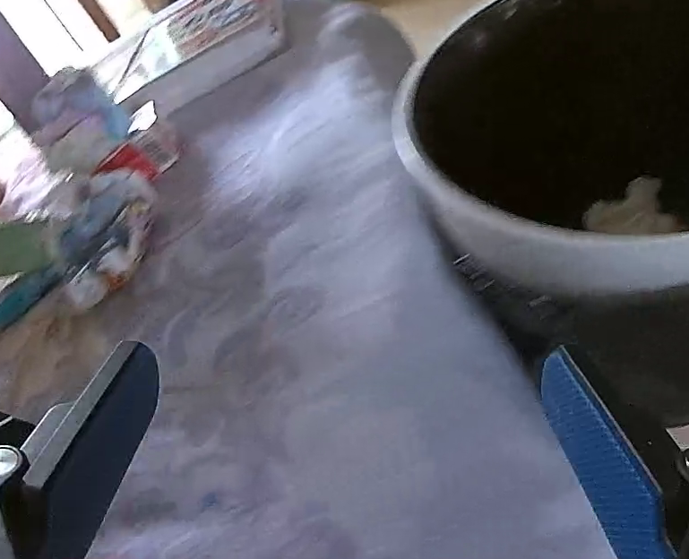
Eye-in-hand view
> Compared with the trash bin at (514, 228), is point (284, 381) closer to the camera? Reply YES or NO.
NO
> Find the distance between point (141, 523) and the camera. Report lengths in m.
Roughly 0.174 meters.
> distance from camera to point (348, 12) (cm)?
I'd say 34.4 centimeters.
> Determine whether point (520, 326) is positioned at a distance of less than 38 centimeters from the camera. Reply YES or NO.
YES
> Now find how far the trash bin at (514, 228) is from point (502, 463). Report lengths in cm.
About 6.3 centimeters.
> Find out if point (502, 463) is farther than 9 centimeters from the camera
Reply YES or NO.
YES
